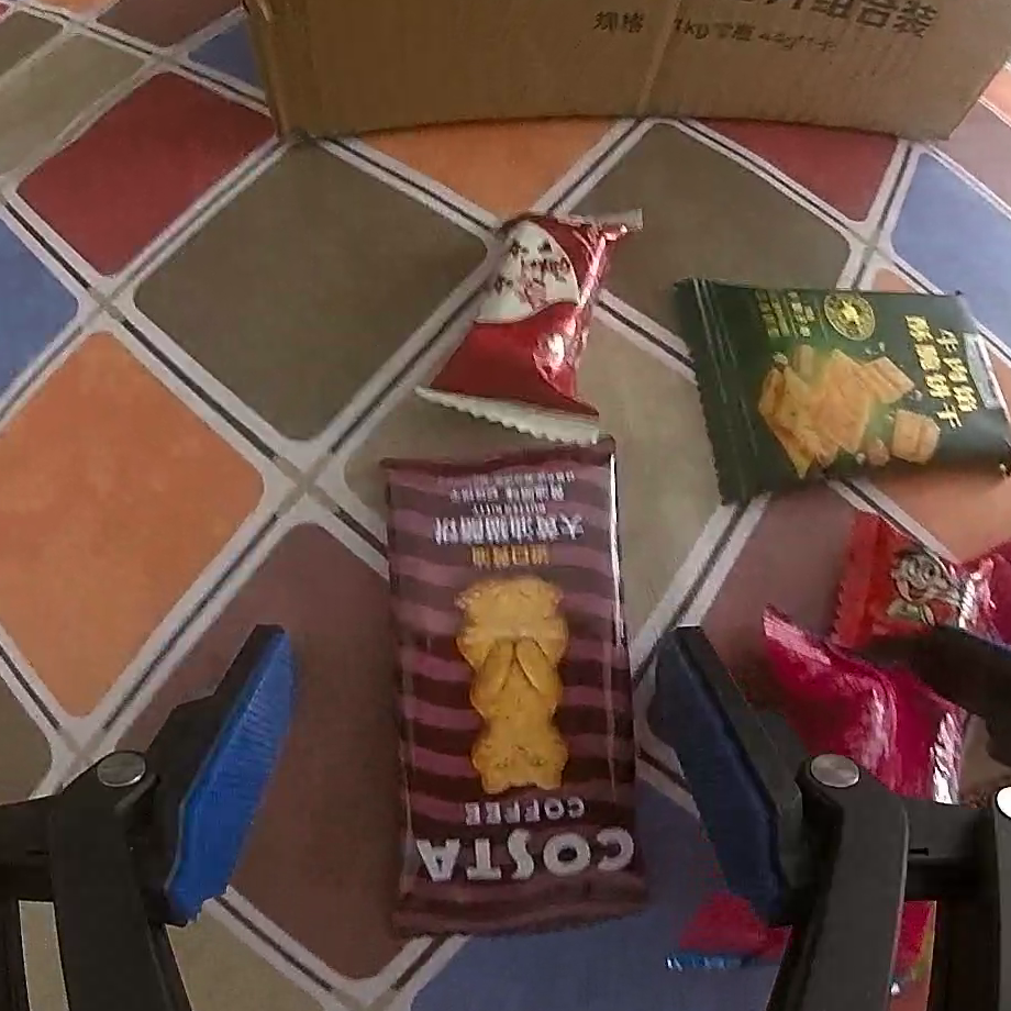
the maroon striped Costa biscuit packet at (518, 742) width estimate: 4.0cm
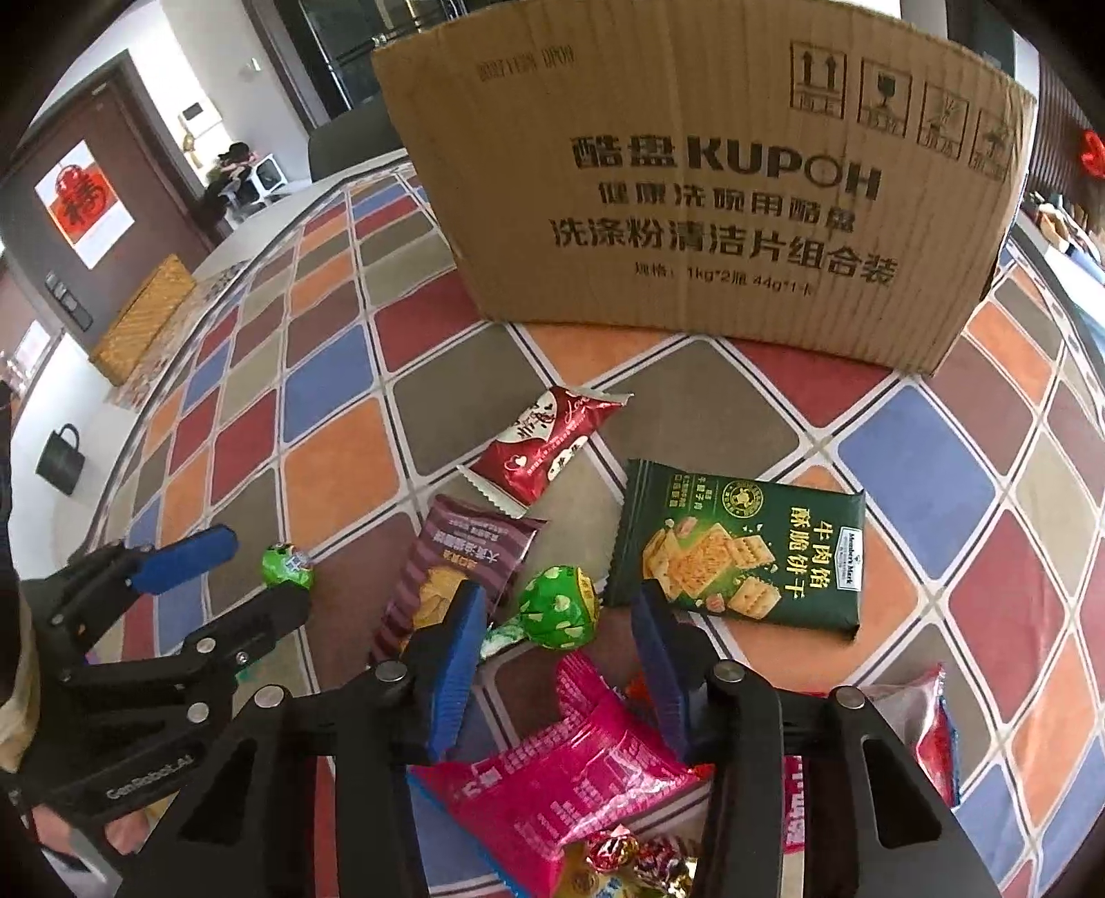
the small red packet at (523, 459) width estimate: 2.4cm
